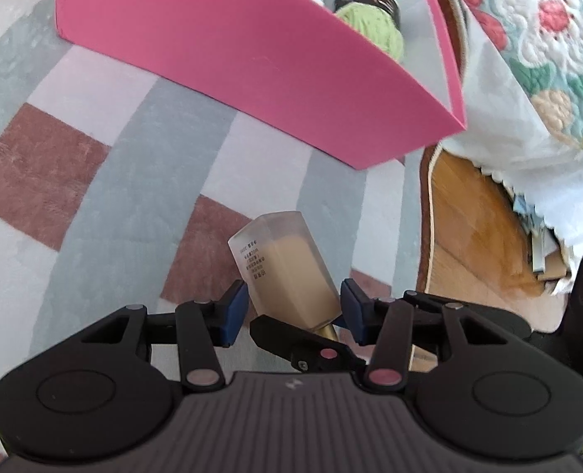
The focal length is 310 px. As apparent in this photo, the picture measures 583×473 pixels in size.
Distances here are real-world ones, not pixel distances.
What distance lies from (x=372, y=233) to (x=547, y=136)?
1.003ft

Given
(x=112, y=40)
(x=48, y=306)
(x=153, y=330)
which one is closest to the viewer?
(x=153, y=330)

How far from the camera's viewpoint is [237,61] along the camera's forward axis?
6.35 inches

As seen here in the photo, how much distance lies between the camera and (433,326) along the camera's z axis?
90mm

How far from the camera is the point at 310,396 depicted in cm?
5.8

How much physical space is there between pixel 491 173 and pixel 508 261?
0.183 m

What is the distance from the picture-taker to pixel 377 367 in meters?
0.065

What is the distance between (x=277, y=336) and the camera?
0.437 feet

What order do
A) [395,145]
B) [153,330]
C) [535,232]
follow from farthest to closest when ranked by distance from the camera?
1. [535,232]
2. [395,145]
3. [153,330]

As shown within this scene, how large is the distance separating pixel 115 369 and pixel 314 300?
105 millimetres

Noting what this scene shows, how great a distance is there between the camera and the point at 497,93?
29.1cm

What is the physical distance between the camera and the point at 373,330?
107mm

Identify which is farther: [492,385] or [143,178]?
[143,178]

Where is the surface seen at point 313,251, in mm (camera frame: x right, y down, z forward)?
(11, 8, 160)

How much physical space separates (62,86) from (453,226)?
44.2cm

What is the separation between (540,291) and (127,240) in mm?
1013

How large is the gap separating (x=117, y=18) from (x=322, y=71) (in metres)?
0.129

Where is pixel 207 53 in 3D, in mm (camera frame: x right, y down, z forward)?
(-50, -108, 157)

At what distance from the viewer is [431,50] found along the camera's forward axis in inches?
8.83

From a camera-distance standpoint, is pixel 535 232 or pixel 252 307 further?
pixel 535 232

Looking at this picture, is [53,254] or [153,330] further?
[53,254]

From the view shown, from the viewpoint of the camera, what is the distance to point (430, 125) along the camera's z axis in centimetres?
18.7

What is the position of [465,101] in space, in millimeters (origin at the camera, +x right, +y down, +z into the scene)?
(220, -167, 320)
